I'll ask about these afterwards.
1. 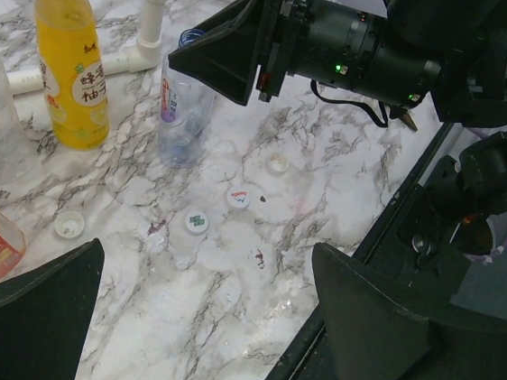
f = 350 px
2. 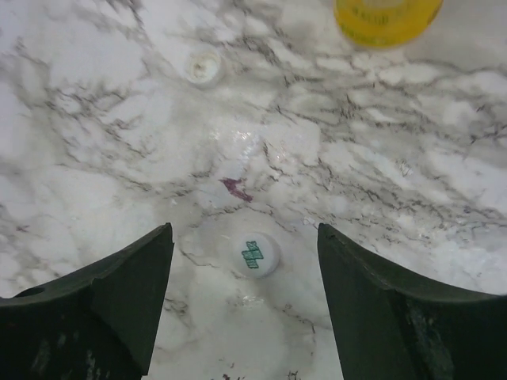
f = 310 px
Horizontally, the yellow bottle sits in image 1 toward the left.
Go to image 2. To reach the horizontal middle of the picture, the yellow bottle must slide left.
